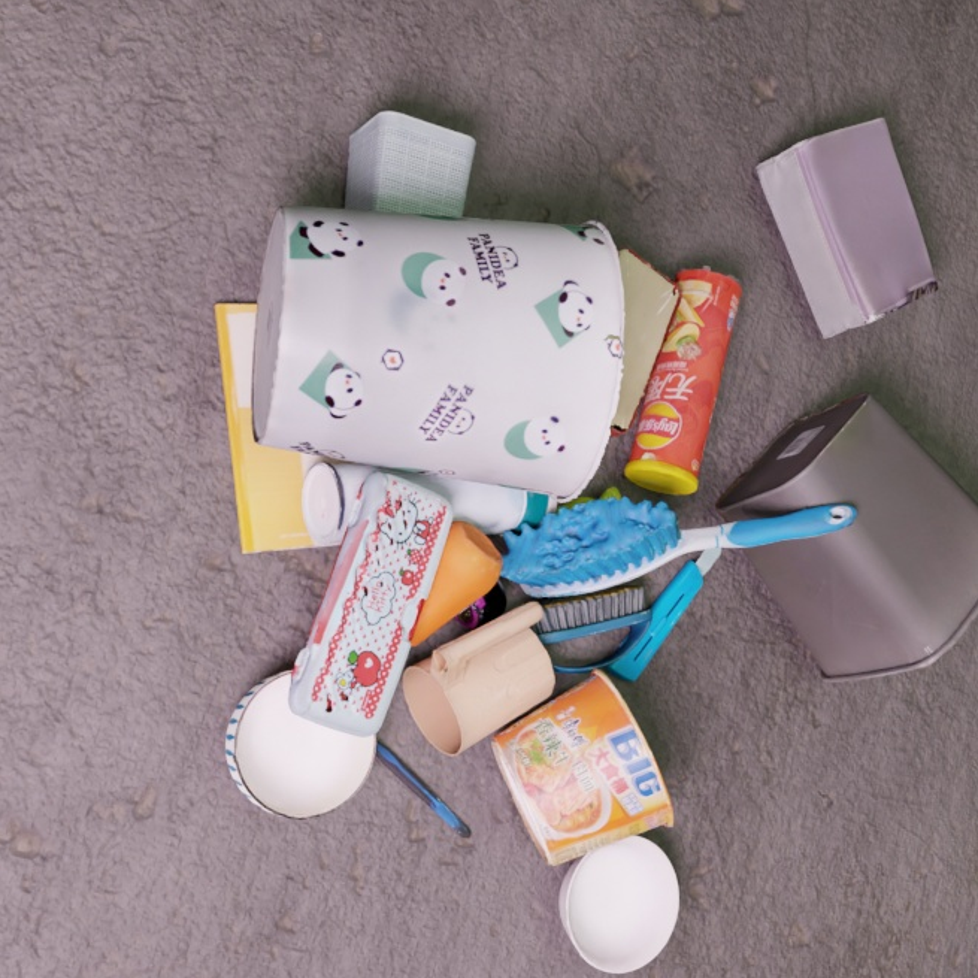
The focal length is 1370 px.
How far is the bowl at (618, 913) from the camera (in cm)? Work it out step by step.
Opposite edges: (620, 839), (620, 974)
Actual size parallel to the image plane ≈ 12.1 cm
Size in the image = 974 − 839 = 135 px
Distance from the camera = focal length × actual size ÷ size in the image = 1370 × 12.1 ÷ 135 = 122.8 cm
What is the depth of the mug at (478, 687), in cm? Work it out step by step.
Opposite edges: (403, 695), (544, 611)
Actual size parallel to the image plane ≈ 13.8 cm
Size in the image = √((544 − 403)² + (695 − 611)²) = 164 px
Distance from the camera = focal length × actual size ÷ size in the image = 1370 × 13.8 ÷ 164 = 115.3 cm
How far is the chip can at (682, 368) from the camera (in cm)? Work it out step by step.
Opposite edges: (708, 268), (657, 492)
Actual size parallel to the image plane ≈ 22.2 cm
Size in the image = √((708 − 657)² + (492 − 268)²) = 230 px
Distance from the camera = focal length × actual size ÷ size in the image = 1370 × 22.2 ÷ 230 = 132.2 cm
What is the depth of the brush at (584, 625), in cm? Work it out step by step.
Opposite edges: (536, 631), (650, 609)
Actual size parallel to the image plane ≈ 10.6 cm
Size in the image = √((650 − 536)² + (631 − 609)²) = 116 px
Distance from the camera = focal length × actual size ÷ size in the image = 1370 × 10.6 ÷ 116 = 125.2 cm
